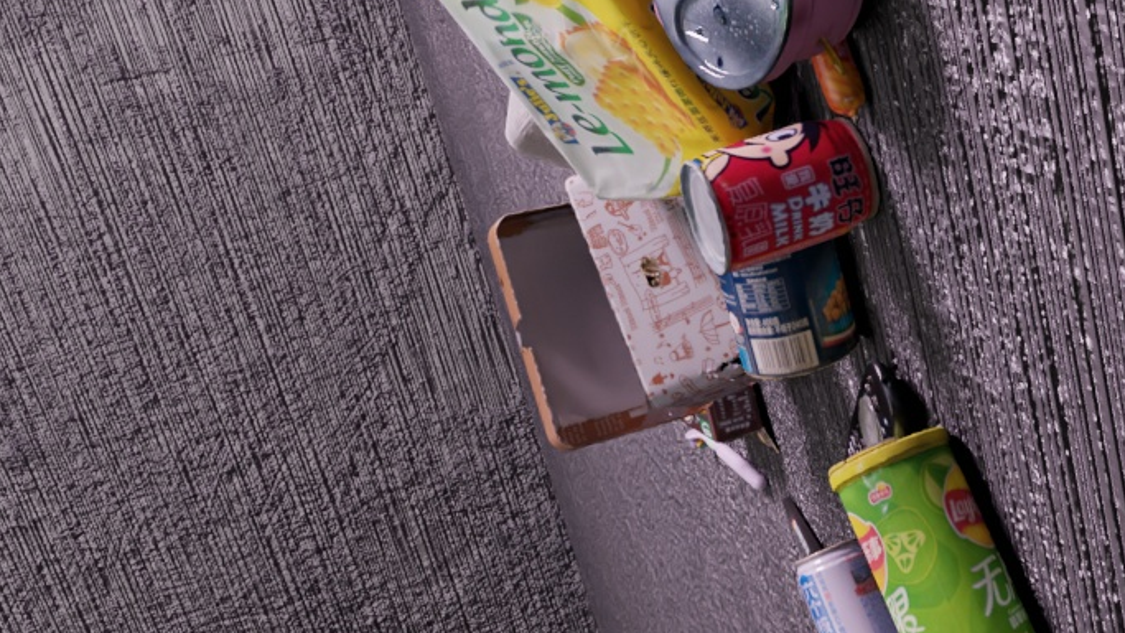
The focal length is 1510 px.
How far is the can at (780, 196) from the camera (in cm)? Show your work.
Edge pixels: (689, 225), (874, 162)
True size ~ 10.7 cm
Apparent size = sqrt((874 - 689)**2 + (225 - 162)**2) = 195 px
Distance from the camera = focal length * true size / apparent size = 1510 * 10.7 / 195 = 82.9 cm
